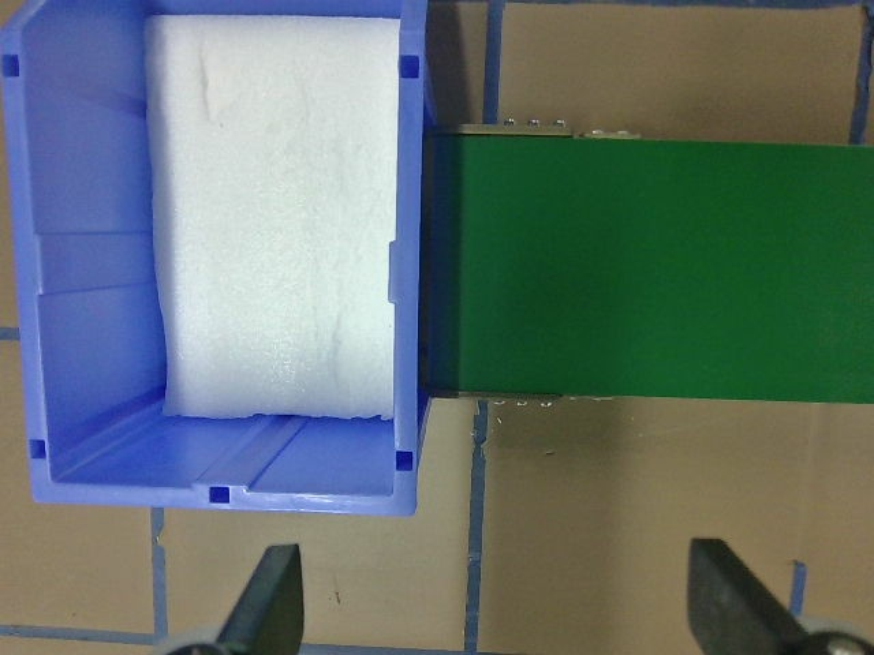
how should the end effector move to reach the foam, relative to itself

In gripper coordinates, the offset from the fingertips to the foam is 0.116 m to the left, 0.170 m up and 0.254 m forward.

